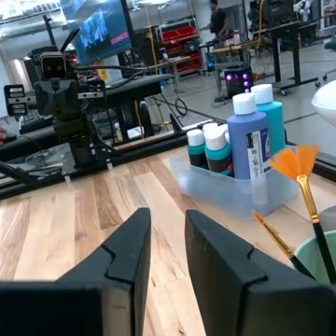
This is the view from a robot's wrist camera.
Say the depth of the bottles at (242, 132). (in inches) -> about 15.4 in
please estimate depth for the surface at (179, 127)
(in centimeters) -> about 87.7 cm
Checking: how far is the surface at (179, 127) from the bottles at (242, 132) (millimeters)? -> about 494 mm
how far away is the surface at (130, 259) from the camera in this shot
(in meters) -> about 0.067 m
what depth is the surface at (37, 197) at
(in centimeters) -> about 66.4 cm
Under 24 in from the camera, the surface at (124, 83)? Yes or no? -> no
